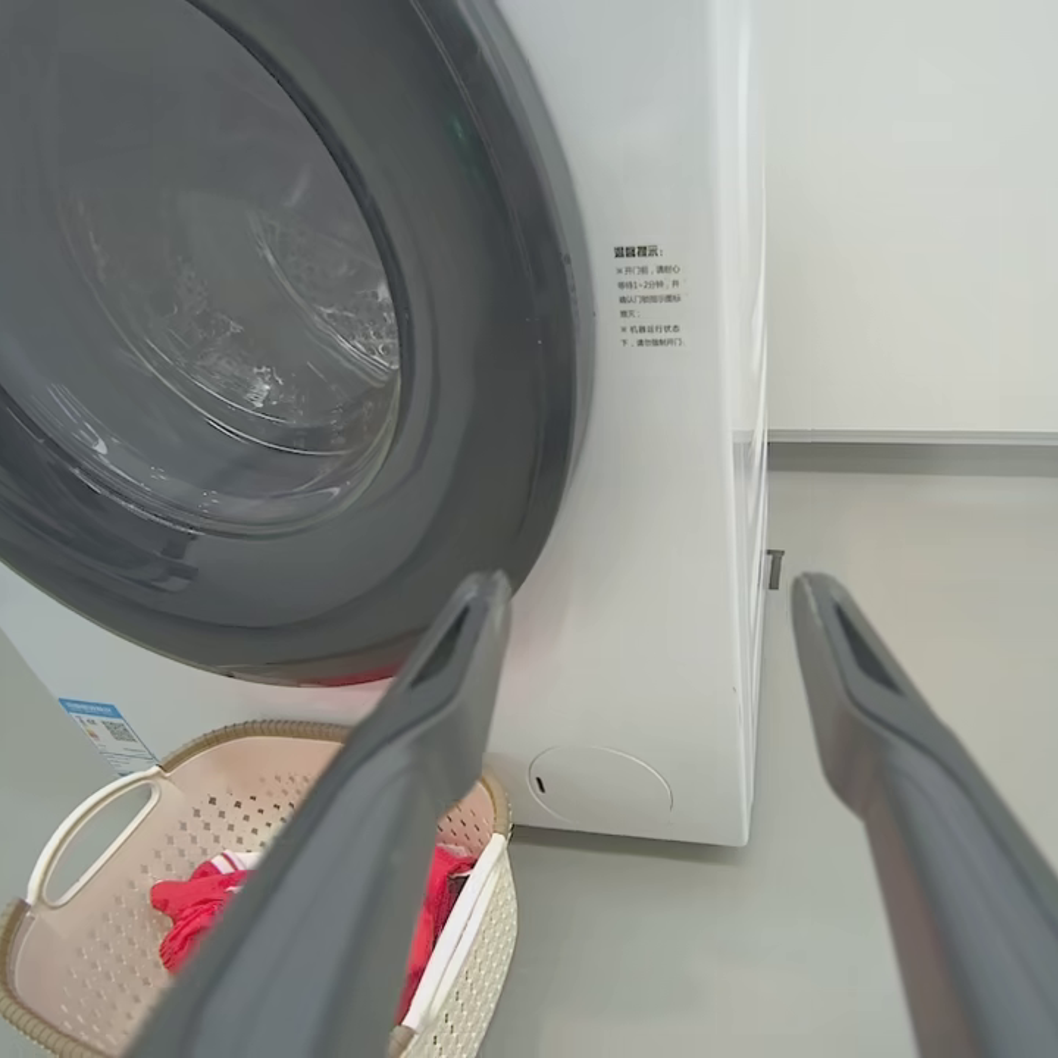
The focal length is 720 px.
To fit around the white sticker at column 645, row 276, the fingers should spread 3.2 cm.
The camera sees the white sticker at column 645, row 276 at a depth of 32.1 cm.
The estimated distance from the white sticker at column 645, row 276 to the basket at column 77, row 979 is 55.0 cm.
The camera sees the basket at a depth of 44.7 cm.
